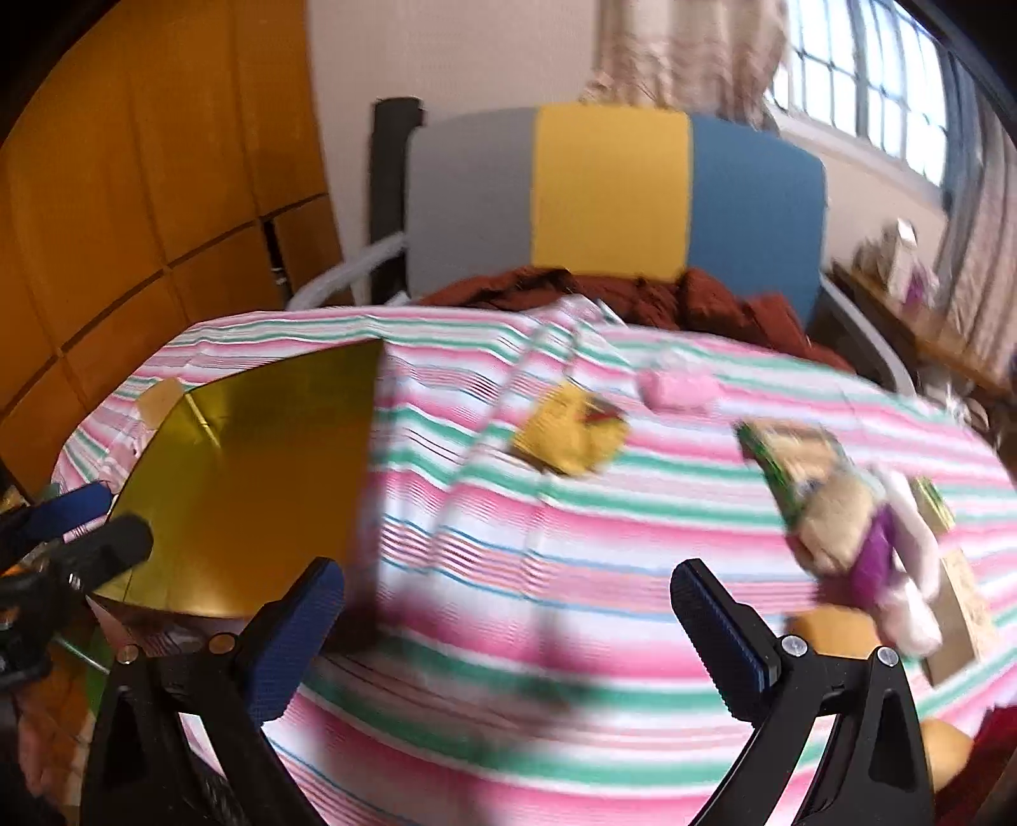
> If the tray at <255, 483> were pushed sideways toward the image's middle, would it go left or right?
right
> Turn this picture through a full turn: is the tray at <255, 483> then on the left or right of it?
left
